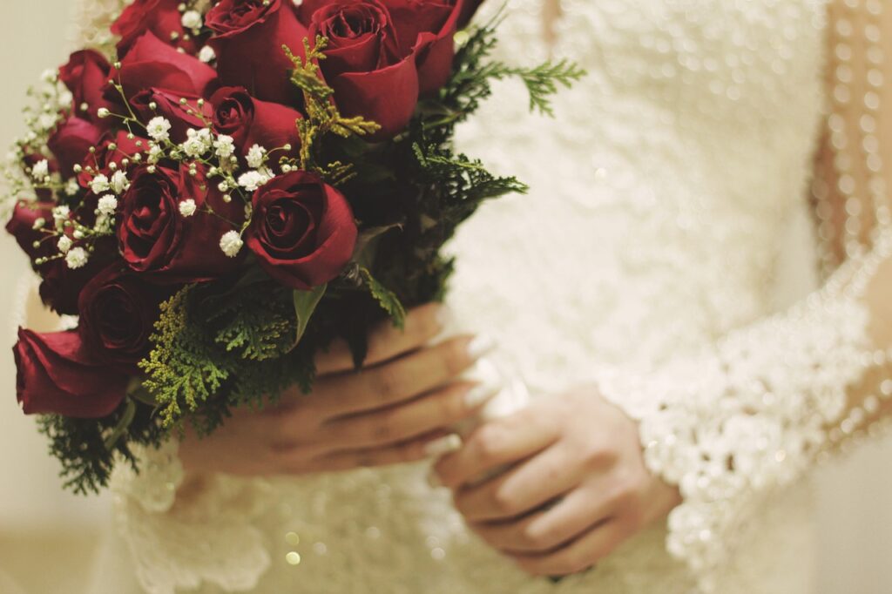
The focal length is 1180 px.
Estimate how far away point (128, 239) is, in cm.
54.5
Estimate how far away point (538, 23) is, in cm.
80.0
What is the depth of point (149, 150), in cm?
55.4
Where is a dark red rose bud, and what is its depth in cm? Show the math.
Location: (174, 229)
Edge pixels: (131, 188), (231, 271)
Span in pixels = sqrt((231 - 131)^2 + (271 - 188)^2) = 130 px
Real span ≈ 6.0 cm
Distance from the camera = focal length * real span / span in pixels = 1180 * 6.0 / 130 = 54.5 cm
